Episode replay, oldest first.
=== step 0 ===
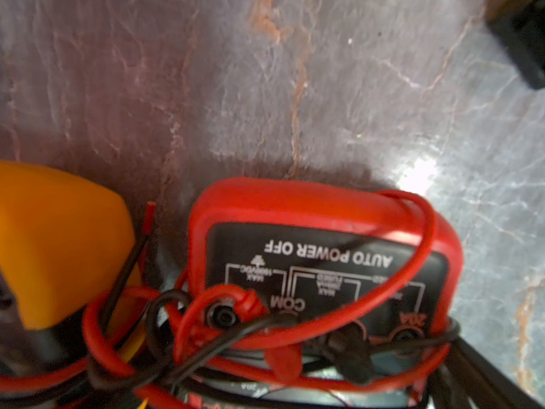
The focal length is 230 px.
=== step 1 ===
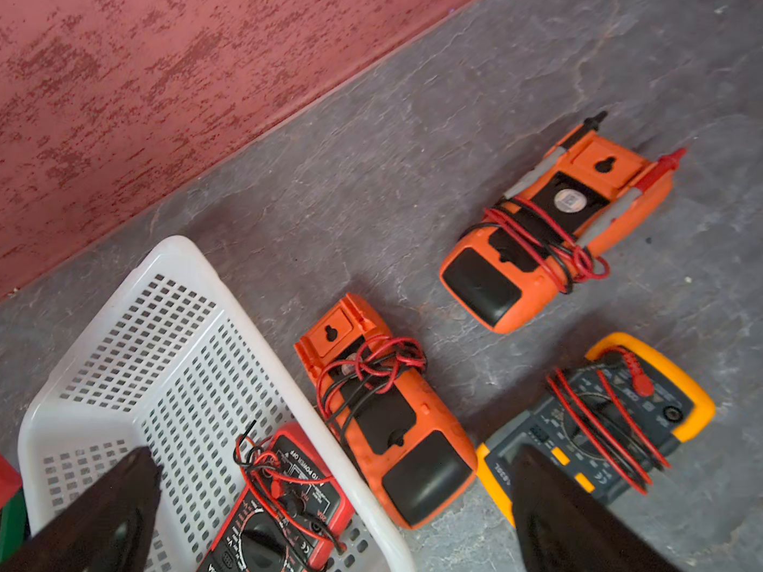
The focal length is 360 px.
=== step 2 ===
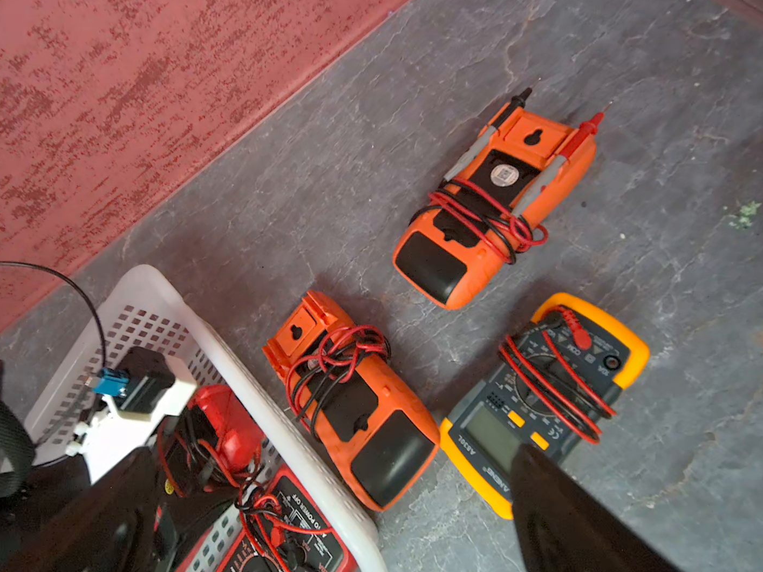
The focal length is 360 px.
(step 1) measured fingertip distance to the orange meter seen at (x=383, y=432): 19 cm.
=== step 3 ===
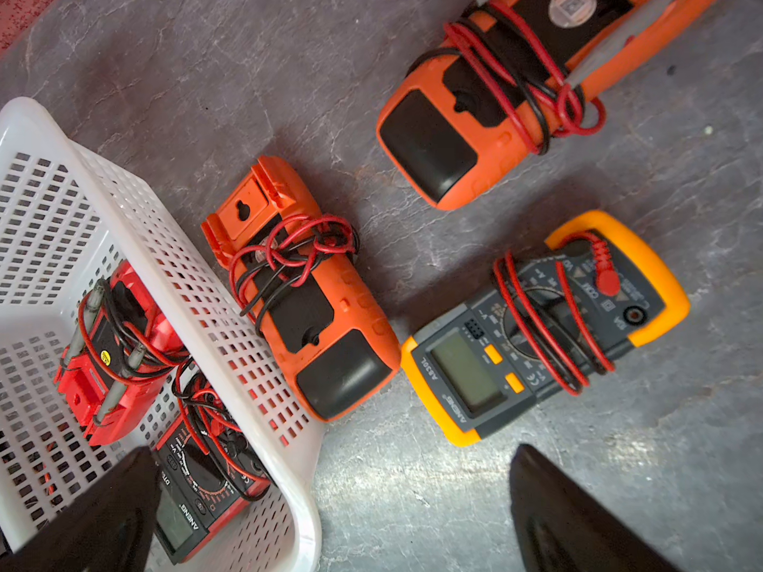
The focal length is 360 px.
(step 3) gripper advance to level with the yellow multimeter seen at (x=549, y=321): 9 cm.
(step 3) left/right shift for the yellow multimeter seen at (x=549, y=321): Right by 11 cm.
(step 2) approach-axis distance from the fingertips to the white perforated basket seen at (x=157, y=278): 24 cm.
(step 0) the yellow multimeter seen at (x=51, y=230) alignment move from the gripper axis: Left by 6 cm; up by 6 cm.
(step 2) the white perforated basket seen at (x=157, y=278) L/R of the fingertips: Left.
